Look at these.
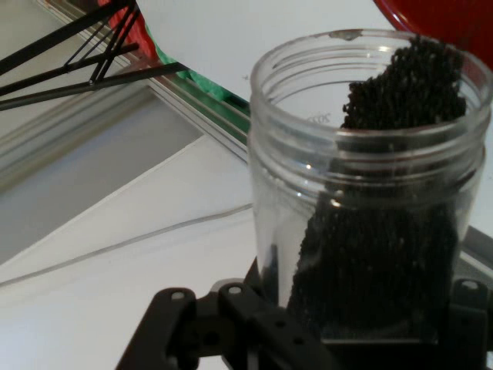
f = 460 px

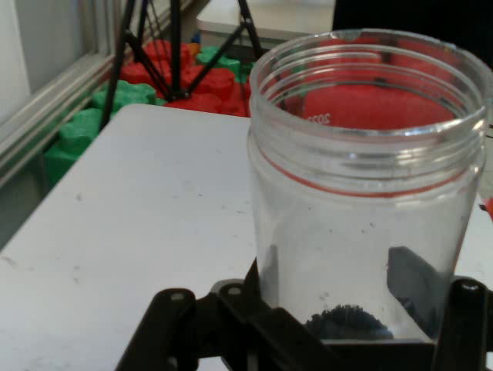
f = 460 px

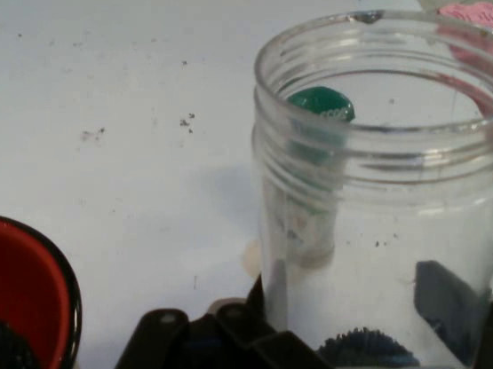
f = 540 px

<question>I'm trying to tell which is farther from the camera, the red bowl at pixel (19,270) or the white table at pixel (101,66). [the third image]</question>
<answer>It's the white table.</answer>
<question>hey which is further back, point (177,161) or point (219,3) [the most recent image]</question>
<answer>Farther: point (219,3)</answer>
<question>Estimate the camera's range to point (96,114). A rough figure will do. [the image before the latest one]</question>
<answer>Maybe 0.93 meters.</answer>
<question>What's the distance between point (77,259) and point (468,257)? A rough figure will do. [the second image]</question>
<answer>Approximately 0.46 meters.</answer>
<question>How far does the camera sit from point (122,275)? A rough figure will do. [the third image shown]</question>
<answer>The camera is 0.31 meters from point (122,275).</answer>
